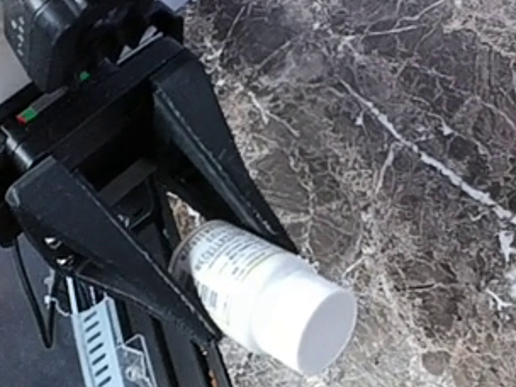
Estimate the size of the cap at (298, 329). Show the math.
Real span ≈ 2.7 cm
Edges: (281, 360), (326, 280)
Span in the image = √((326 − 281)² + (360 − 280)²) = 92 px
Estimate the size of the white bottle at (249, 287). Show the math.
Real span ≈ 6.2 cm
Edges: (184, 242), (342, 350)
Span in the image = √((342 − 184)² + (350 − 242)²) = 191 px
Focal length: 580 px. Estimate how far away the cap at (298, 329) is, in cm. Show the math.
Distance = focal length × real span ÷ span in the image = 580 × 2.7 ÷ 92 = 17.0 cm
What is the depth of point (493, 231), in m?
0.338
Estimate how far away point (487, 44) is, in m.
0.408
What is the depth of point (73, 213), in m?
0.171
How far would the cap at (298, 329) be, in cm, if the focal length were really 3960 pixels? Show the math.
Distance = focal length × real span ÷ span in the image = 3960 × 2.7 ÷ 92 = 116.2 cm
